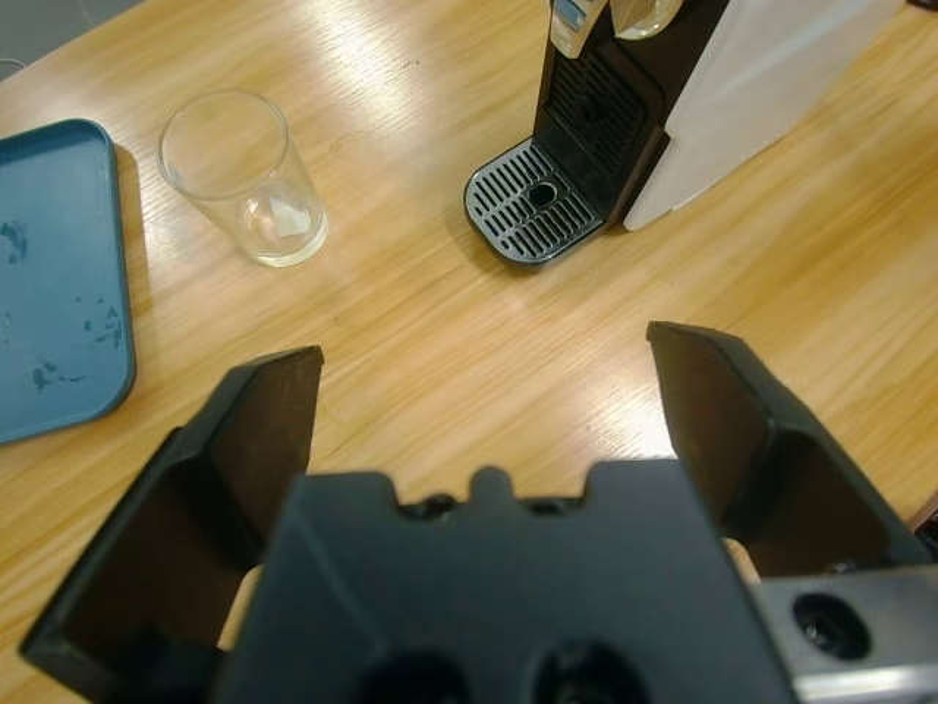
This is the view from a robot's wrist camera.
width (the grate at (525, 209)): 7.0 cm.
the white coffee machine z distance from camera: 21.9 cm.
